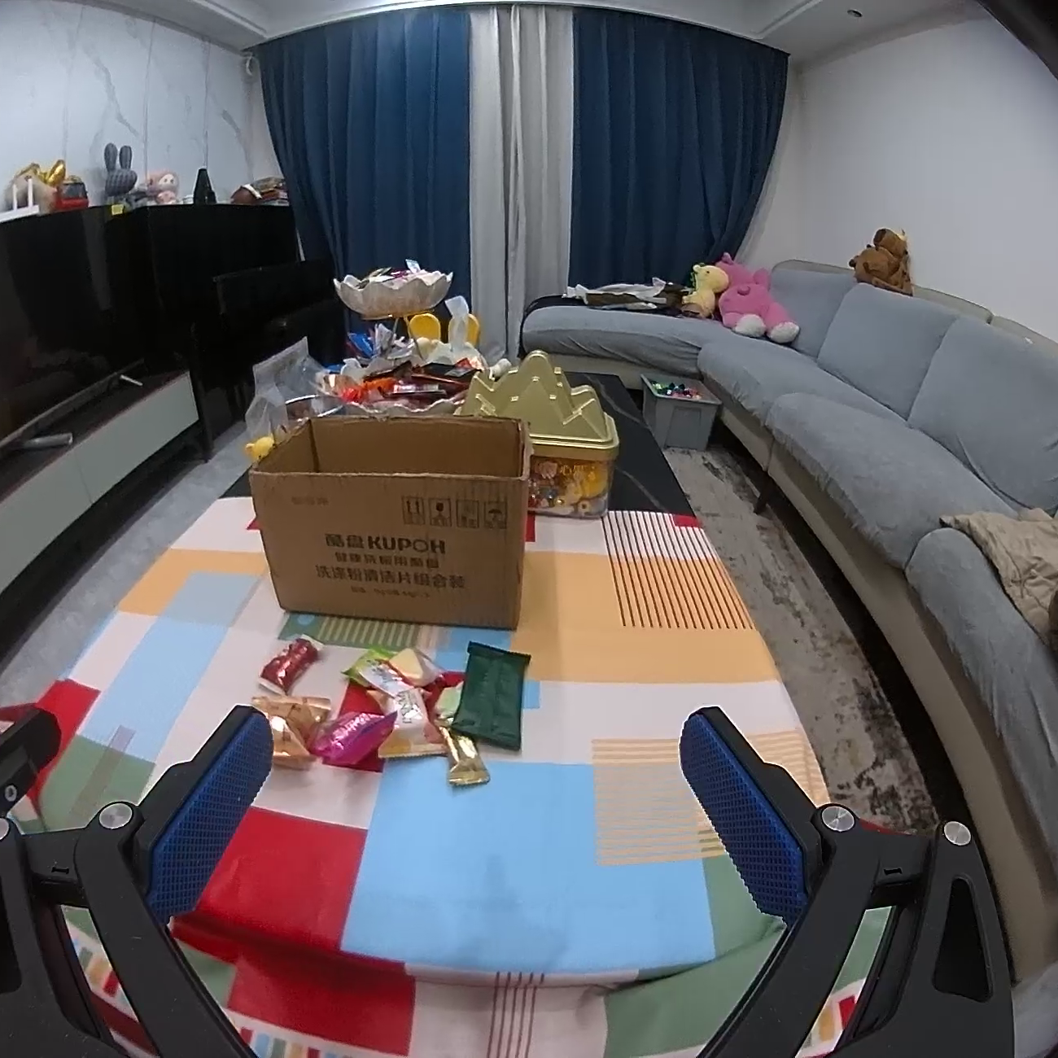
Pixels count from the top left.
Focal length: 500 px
What would you say the width of the green packet seen at column 490, row 714 is in cm? No need to be exact. Format: JSON
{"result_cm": 5}

i need the depth for the box seen at column 386, row 519
I need it in cm. No need to be exact. Format: JSON
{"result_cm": 40}

